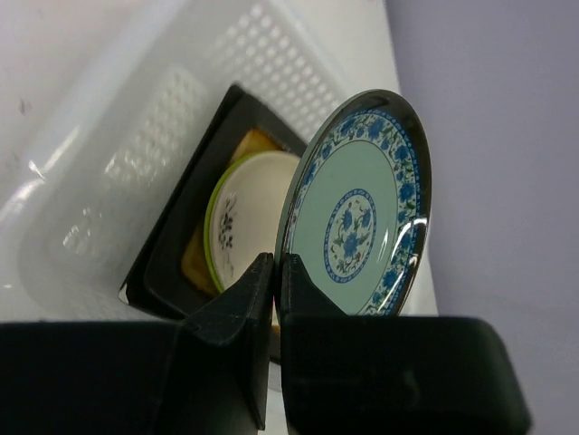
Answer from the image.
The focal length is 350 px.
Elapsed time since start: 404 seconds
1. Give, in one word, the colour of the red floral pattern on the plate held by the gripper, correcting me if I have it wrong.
Blue
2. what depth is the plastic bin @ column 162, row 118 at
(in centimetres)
27.0 centimeters
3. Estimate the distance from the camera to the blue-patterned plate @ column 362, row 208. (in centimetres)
20.8 centimeters
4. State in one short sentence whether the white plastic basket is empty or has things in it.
The basket has things in it.
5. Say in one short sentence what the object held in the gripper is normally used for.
It is normally used for serving food.
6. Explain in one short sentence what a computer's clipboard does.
It temporarily holds copied or cut data so it can be pasted elsewhere.
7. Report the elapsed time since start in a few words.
404 seconds
